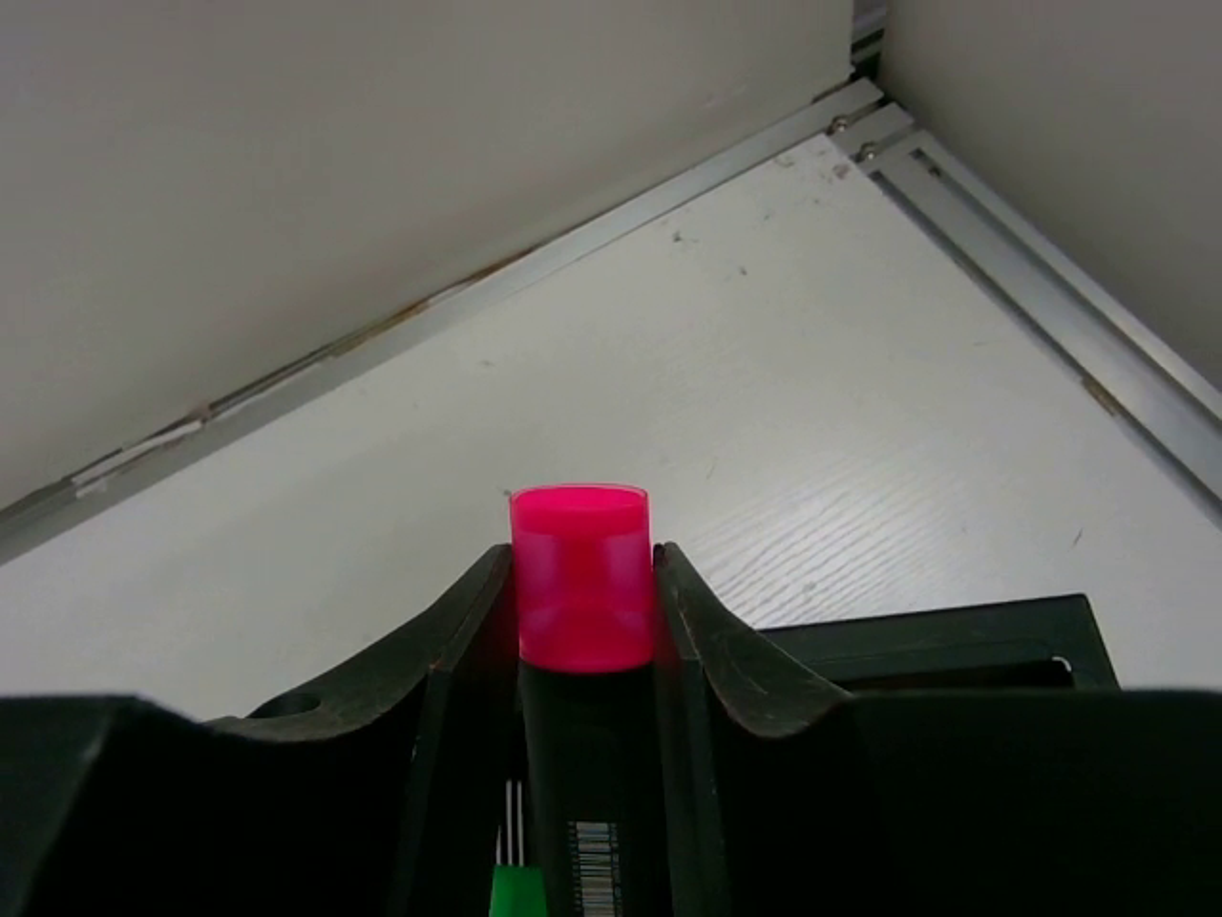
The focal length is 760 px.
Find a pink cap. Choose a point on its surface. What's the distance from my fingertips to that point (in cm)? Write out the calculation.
Where the fingertips would meet: at (588, 561), depth ≈ 14.9 cm
Pink cap: at (583, 554), depth ≈ 13.4 cm
Ahead = object depth − fingertip depth = 13.4 − 14.9 = -1.5 cm
Right of the fingertips ≈ 0.0 cm
Down from the fingertips ≈ -0.3 cm
Total distance = √(ahead² + right² + down²) = √((-1.5)² + 0.0² + (-0.3)²) = 1.5 cm
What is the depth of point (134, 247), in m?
0.36
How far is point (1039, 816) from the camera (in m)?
0.03
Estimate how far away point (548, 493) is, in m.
0.14
